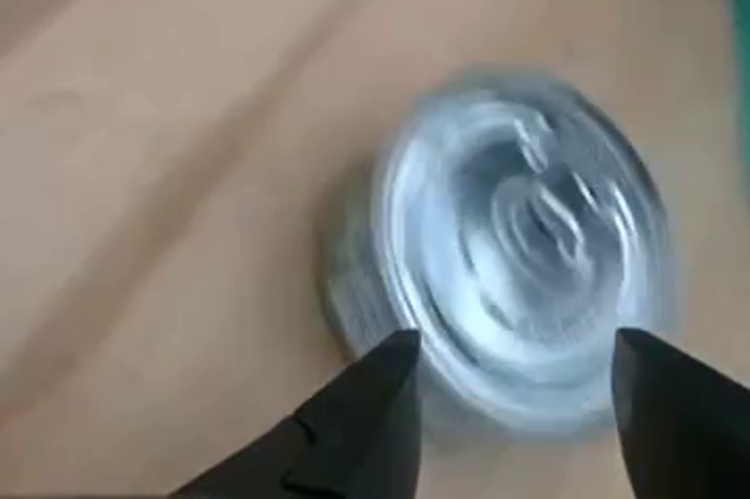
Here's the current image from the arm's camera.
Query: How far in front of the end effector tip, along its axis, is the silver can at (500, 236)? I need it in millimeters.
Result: 40 millimeters
